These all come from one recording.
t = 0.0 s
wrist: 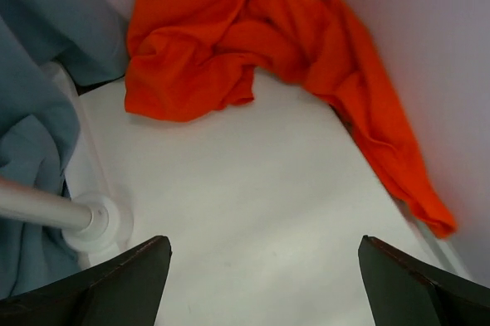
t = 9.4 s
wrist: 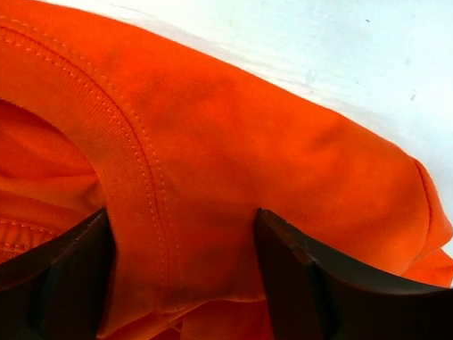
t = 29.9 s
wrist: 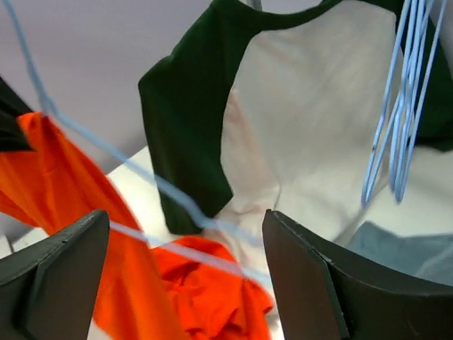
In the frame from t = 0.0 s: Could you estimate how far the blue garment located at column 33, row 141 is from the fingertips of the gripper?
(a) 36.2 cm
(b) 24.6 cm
(b) 24.6 cm
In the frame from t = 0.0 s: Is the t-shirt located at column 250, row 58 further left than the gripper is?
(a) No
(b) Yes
(b) Yes
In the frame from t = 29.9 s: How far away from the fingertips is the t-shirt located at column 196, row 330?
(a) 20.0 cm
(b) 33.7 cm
(b) 33.7 cm
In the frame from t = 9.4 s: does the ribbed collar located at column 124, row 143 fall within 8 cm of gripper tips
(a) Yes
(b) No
(a) Yes
